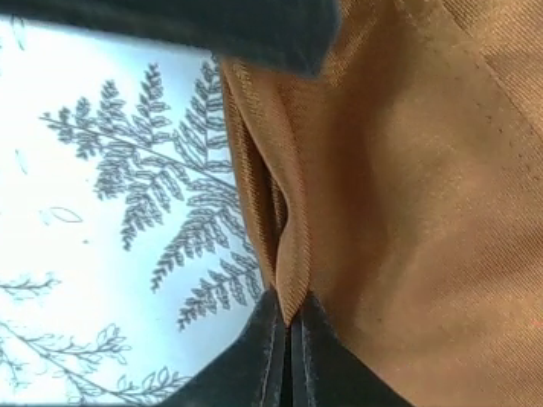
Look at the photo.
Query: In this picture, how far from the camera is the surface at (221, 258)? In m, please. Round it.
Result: Approximately 0.16 m.
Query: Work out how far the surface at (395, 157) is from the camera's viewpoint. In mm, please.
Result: Approximately 135 mm.
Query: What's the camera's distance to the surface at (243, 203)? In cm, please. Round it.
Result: Approximately 15 cm.
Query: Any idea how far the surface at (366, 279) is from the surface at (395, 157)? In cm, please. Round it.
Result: Approximately 3 cm.
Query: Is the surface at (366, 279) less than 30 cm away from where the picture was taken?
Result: Yes.
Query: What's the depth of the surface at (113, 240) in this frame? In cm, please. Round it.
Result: Approximately 16 cm.
